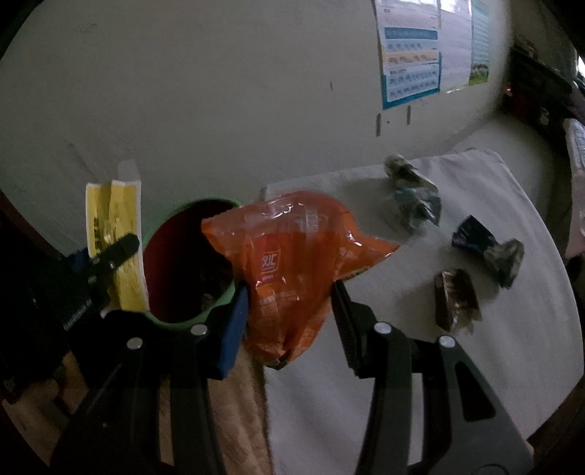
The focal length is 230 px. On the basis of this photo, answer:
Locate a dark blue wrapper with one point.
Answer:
(490, 248)

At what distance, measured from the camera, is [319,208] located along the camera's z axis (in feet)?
0.411

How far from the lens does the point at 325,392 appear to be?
19.9 cm

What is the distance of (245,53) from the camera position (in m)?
0.345

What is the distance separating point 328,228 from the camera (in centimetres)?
11.9

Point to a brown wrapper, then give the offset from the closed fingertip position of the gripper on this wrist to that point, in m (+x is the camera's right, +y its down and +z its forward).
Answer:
[455, 300], offset (0.192, 0.046, 0.073)

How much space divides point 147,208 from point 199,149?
19.0 centimetres

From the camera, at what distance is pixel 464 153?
0.355 metres

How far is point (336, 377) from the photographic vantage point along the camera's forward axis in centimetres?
20.7

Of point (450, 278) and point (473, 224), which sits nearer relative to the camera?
point (450, 278)

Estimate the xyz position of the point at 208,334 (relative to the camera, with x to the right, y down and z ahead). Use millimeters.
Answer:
(-31, 39, 73)

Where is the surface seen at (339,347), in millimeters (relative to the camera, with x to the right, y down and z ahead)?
(55, 134, 228)

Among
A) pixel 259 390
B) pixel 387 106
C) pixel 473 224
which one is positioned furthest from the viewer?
pixel 387 106

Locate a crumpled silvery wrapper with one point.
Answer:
(413, 193)

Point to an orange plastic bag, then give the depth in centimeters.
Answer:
[289,252], 11.5 centimeters

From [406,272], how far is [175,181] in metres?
0.491

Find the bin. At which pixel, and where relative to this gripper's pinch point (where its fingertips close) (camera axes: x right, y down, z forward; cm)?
(183, 263), offset (-23.2, 3.5, 31.2)

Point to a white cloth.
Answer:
(494,365)

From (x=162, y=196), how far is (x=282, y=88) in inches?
14.73

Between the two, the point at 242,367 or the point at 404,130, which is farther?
the point at 404,130

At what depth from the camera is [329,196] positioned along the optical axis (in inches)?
14.37

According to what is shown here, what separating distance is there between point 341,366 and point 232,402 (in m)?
0.129

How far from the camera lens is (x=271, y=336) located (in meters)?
0.112
